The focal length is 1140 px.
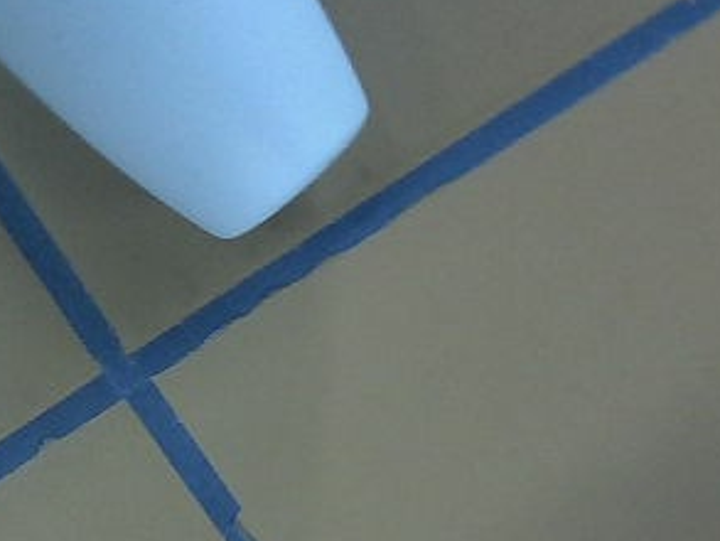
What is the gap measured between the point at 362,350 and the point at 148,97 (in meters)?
0.11

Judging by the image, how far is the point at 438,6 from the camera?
34.4 centimetres

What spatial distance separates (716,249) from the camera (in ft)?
1.19

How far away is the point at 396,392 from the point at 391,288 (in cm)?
3.2

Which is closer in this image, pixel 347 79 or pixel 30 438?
pixel 347 79

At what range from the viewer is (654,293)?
36.0 centimetres

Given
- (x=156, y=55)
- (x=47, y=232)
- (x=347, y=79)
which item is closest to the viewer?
(x=156, y=55)

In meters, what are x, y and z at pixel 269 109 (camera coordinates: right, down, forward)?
(-0.022, -0.039, 0.278)

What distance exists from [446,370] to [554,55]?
98mm

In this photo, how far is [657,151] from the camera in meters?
0.36

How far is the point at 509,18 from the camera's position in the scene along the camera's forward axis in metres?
0.35

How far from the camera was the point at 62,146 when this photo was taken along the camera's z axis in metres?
0.33

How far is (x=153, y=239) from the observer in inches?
13.30

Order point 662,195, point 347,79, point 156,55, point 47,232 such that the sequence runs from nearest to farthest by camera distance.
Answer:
point 156,55 → point 347,79 → point 47,232 → point 662,195

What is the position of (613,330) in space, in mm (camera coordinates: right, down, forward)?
(77, 19, 359)

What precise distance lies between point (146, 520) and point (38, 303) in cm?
7.4

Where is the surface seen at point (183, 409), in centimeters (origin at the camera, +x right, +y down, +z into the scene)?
(-5.4, 4.2, 34.3)

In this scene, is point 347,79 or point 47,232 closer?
point 347,79

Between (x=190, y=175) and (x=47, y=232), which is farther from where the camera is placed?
(x=47, y=232)

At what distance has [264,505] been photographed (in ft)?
1.14

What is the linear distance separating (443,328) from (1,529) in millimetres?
149

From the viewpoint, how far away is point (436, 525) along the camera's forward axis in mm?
356

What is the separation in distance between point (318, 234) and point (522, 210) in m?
0.06
